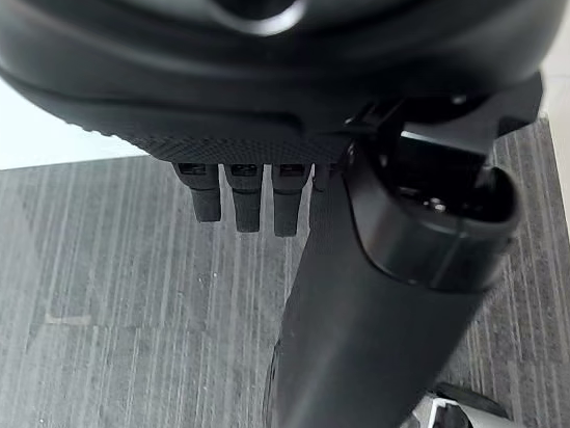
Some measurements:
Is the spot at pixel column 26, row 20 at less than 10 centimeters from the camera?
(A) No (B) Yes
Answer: (B) Yes
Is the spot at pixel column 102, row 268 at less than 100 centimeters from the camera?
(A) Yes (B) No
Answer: (A) Yes
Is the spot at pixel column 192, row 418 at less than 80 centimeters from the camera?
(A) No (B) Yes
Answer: (B) Yes
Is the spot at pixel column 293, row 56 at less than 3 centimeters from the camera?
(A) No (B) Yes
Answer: (A) No
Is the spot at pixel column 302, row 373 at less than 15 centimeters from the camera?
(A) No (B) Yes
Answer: (B) Yes
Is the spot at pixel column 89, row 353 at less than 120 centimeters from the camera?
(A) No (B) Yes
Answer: (B) Yes
